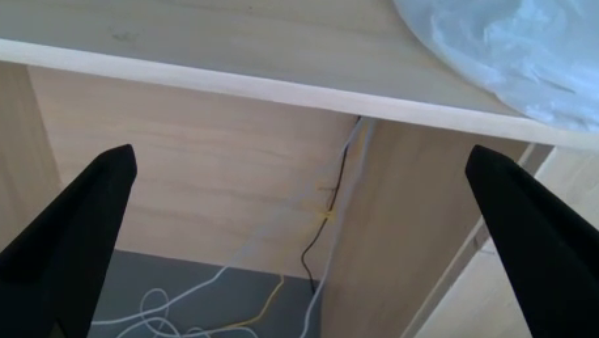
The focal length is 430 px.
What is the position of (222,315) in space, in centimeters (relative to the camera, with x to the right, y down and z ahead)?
(-20.6, 39.8, 117.1)

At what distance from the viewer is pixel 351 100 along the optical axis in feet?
0.994

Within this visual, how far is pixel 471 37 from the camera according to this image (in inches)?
12.92

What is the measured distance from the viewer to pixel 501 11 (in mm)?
311

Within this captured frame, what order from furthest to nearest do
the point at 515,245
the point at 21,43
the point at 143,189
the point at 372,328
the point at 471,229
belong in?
the point at 143,189 > the point at 372,328 > the point at 471,229 > the point at 21,43 > the point at 515,245

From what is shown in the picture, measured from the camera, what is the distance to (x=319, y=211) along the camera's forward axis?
3.595 feet

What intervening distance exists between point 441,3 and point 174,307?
1.056m

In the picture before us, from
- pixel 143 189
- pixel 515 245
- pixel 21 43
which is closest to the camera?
pixel 515 245

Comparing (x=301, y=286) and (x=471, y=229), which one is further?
(x=301, y=286)

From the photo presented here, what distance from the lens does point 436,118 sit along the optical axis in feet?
1.008

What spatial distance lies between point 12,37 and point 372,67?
0.861 feet

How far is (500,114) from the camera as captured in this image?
0.303 m

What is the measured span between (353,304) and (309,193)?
0.300m

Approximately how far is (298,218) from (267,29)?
788mm

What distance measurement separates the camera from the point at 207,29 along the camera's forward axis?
0.352 m

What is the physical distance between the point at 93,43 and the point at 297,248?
0.953 meters

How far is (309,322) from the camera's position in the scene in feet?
3.876

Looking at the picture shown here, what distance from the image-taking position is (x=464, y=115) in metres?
0.305

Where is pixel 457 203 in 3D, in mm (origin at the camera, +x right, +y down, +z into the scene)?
(169, 37, 476)

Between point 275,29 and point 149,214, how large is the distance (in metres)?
0.900

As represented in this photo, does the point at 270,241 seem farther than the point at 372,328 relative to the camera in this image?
Yes

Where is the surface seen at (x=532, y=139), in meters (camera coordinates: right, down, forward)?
(0.162, -0.020, 0.310)

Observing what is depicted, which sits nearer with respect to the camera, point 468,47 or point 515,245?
point 515,245
